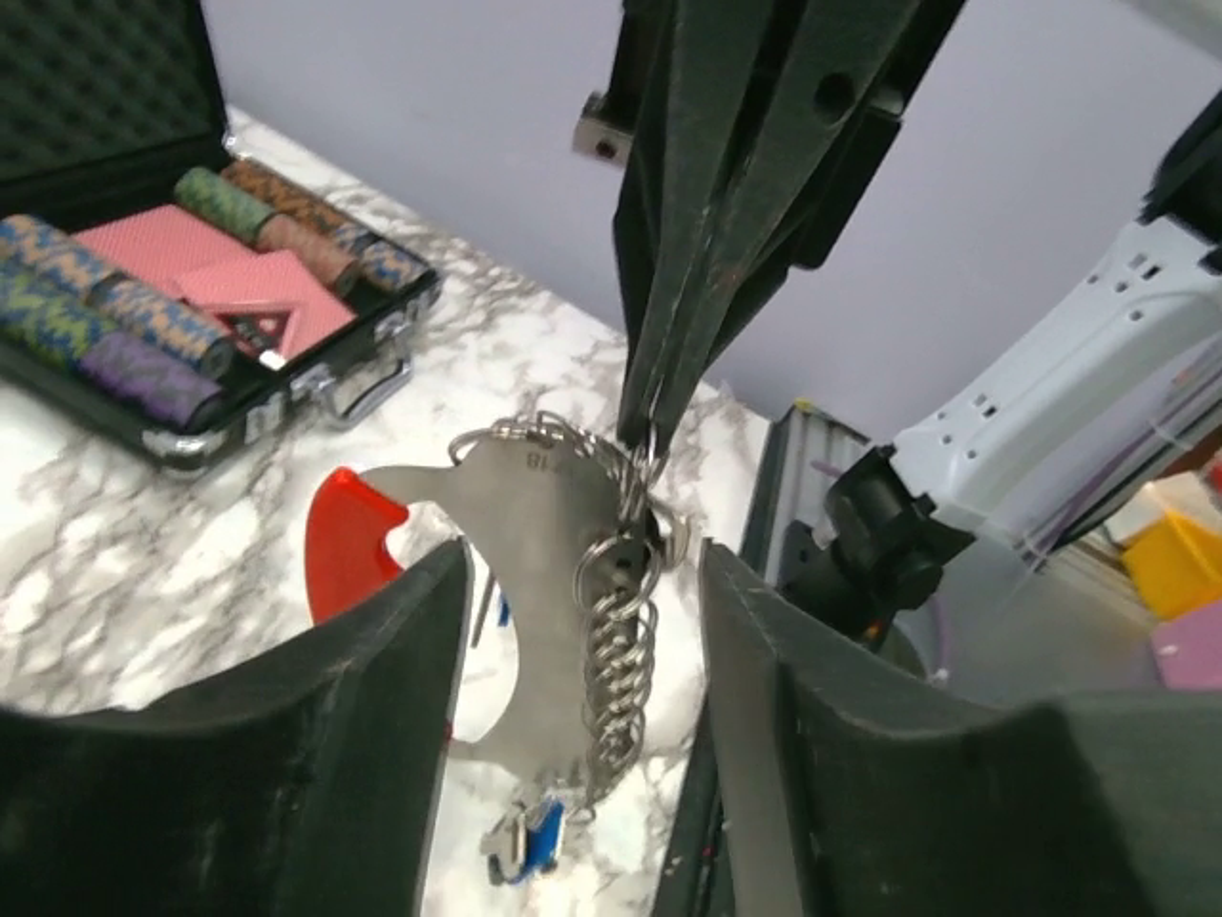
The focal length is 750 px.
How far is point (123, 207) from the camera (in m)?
0.52
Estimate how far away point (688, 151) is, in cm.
15.3
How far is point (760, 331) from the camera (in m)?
0.78
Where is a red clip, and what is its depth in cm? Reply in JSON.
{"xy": [350, 564], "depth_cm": 17.6}
